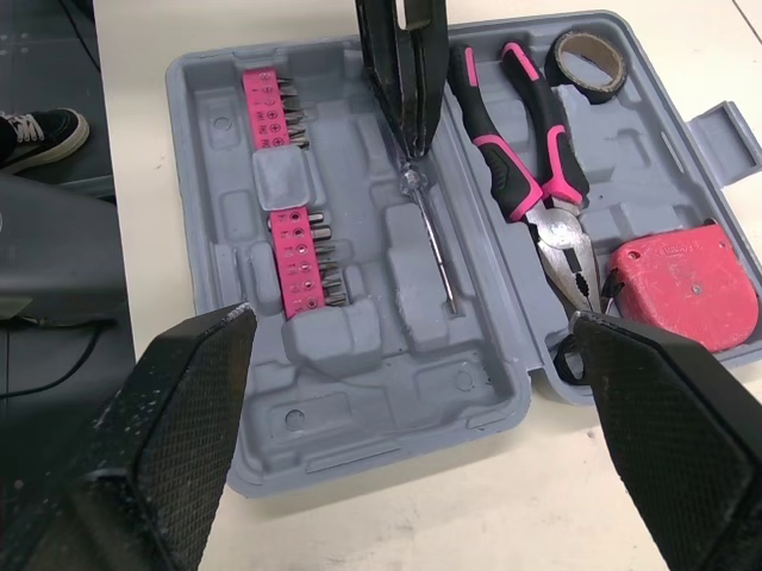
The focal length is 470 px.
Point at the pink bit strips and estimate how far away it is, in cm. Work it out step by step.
Position in the image: (311, 255)
Endpoints: (277, 265), (317, 258)
Size in the image = sqrt((317 - 277)**2 + (265 - 258)**2) = 41 px
Actual size ~ 1.6 cm
Depth = focal length * actual size / size in the image = 470 * 1.6 / 41 = 18.3 cm
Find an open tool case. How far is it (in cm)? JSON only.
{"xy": [356, 415], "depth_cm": 17.8}
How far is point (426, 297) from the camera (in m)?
0.192
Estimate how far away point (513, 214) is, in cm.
21.2
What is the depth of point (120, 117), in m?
0.226
